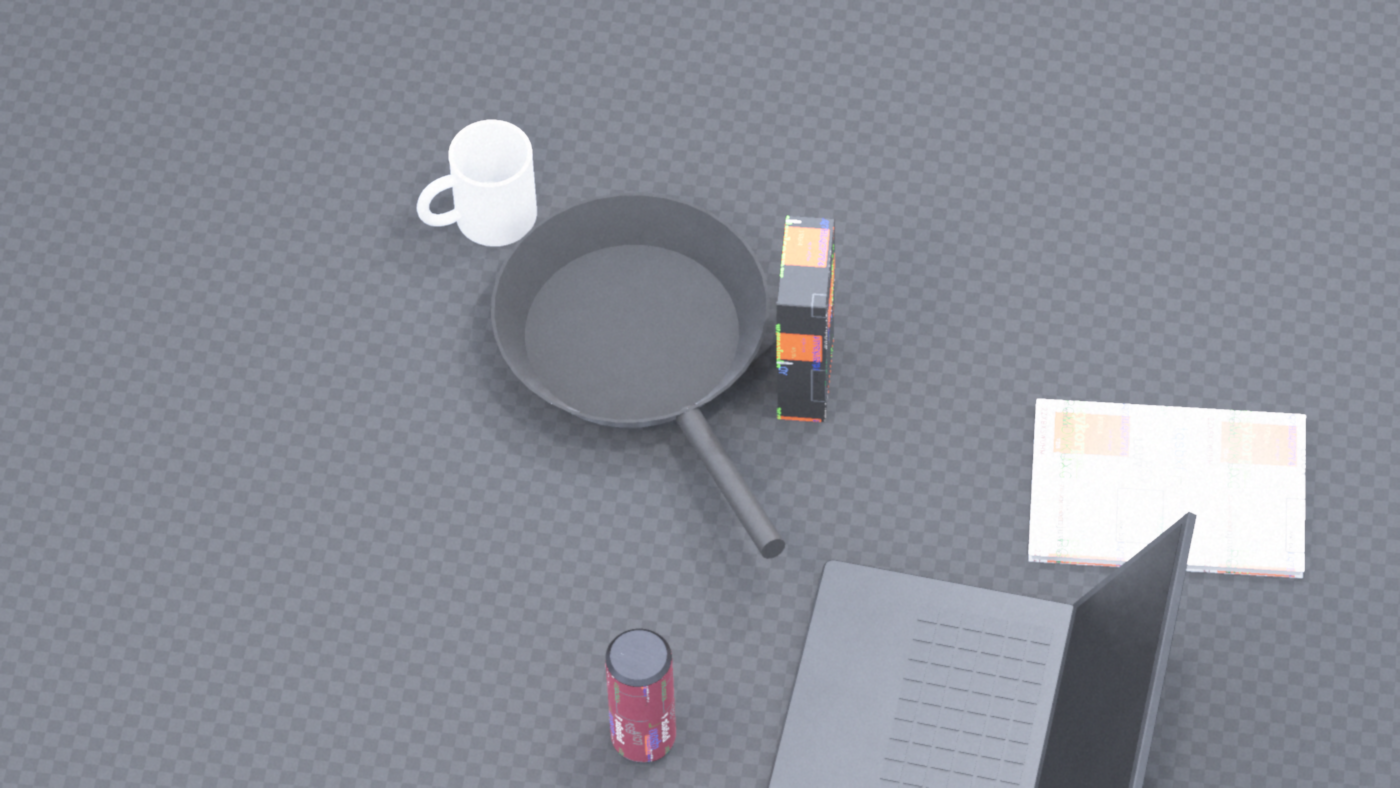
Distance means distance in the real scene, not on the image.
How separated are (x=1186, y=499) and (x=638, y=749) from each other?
519 millimetres

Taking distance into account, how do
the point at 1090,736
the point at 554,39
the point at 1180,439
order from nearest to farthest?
the point at 1090,736 < the point at 1180,439 < the point at 554,39

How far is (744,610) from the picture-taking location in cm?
365.6

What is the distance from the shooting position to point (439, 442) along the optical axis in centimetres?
375.4

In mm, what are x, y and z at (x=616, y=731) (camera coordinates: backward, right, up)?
(-3551, -68, -273)

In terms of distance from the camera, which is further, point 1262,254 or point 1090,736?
point 1262,254

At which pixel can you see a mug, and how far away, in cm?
[487,184], 379.2 cm

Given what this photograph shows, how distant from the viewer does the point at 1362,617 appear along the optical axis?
143.33 inches

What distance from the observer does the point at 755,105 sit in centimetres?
394.5

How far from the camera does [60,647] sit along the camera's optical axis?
11.974ft

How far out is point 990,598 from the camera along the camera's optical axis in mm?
3644

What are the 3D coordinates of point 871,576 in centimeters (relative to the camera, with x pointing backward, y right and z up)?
(-365.8, 14.3, -15.2)

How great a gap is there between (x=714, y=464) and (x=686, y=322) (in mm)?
187

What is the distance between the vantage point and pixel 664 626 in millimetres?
3649

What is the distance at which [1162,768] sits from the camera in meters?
3.57

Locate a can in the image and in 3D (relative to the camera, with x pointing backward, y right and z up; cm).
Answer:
(641, 695), at (-348.1, -4.6, -23.9)

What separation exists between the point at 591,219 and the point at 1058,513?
1.622 ft

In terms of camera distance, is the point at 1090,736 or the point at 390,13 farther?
the point at 390,13

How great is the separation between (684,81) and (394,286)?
337 mm
